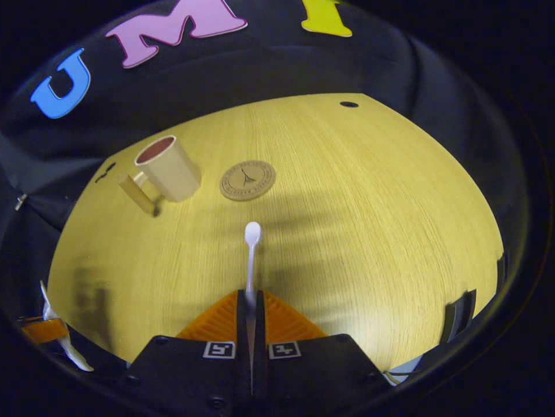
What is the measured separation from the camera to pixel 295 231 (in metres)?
0.21

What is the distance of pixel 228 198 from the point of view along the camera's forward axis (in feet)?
0.87

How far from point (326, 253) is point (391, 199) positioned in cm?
12.7

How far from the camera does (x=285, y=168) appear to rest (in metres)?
0.29

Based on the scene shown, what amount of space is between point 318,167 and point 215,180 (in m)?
0.17

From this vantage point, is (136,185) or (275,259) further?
(136,185)

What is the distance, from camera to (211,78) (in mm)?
404

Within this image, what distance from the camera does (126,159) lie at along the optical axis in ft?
1.51

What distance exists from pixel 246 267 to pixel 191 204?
0.15 meters

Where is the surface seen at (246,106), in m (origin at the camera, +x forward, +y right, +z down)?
(0.514, -0.084, -0.375)

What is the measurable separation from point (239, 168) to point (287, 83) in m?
0.44

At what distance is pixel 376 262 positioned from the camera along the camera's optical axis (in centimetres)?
17.3

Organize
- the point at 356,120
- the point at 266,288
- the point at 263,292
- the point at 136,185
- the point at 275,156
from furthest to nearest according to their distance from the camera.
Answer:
the point at 356,120 > the point at 275,156 > the point at 136,185 > the point at 266,288 > the point at 263,292

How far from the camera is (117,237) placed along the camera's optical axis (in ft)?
0.82

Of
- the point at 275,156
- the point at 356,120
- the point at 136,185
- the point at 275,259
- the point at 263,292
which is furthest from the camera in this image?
the point at 356,120

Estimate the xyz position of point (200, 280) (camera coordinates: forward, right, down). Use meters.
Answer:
(0.189, -0.087, 0.097)

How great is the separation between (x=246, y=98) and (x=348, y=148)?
1.384 ft

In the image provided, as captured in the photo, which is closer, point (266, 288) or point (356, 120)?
point (266, 288)

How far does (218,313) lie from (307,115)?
1.556 feet

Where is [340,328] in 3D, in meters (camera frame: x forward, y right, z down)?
(0.136, 0.067, 0.127)

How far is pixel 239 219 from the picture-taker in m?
0.24

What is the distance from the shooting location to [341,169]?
26.8 cm
